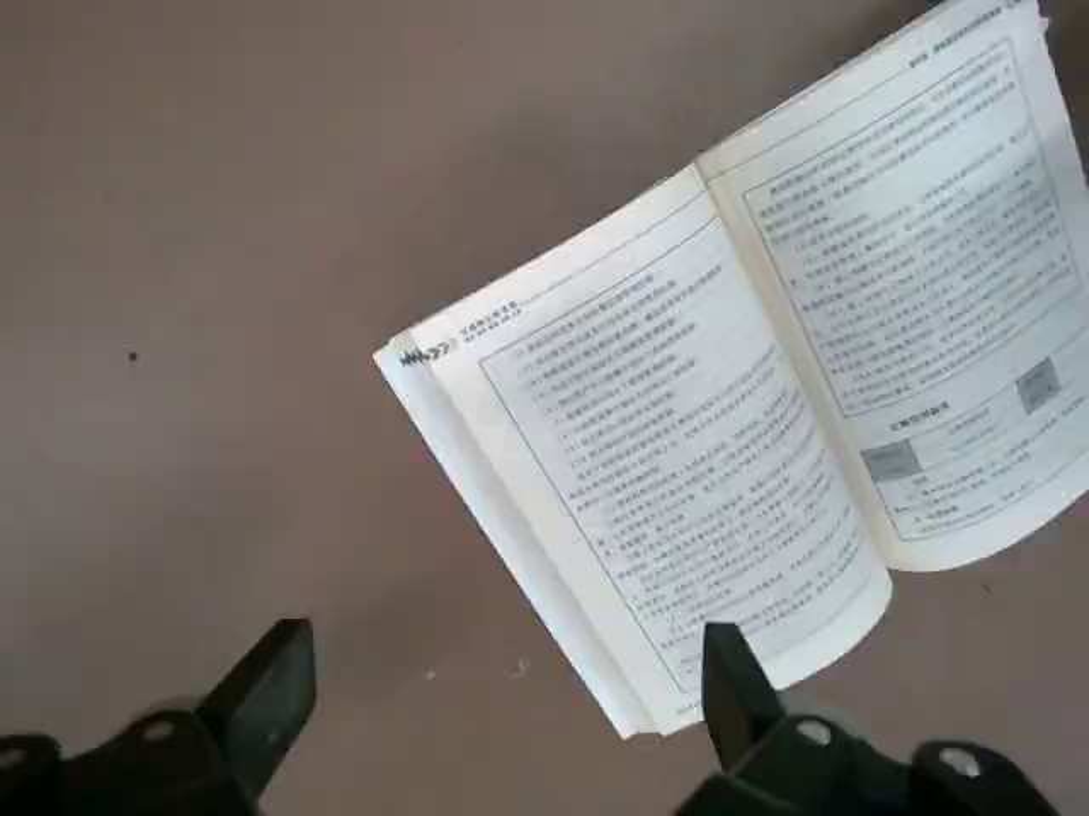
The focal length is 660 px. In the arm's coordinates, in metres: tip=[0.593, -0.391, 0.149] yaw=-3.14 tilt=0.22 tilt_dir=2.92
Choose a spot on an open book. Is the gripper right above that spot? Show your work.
Open book: at (681, 461)
Spot straight below the gripper: (463, 473)
Offset right in the image ≈ 0.090 m
Offset up in the image ≈ 0.009 m
Image right, in the arm's axes = (cos(yaw), sin(yaw)) = (cos(-3.14), sin(-3.14)) = (-1.000, -0.002)
Image up, in the arm's axes = (-sin(yaw), cos(yaw)) = (0.002, -1.000)
Move = offset right × image right + offset up × image up = 0.090 × (-1.000, -0.002) + 0.009 × (0.002, -1.000) = (-0.090, -0.009) m
Goal = tip + move = (0.593, -0.391) + (-0.090, -0.009) = (0.503, -0.400) m
Length of the move = √((-0.090)² + (-0.009)²) = 0.090 m
Lined up (within 0.02 m)? 0.090 ≥ 0.02, so no
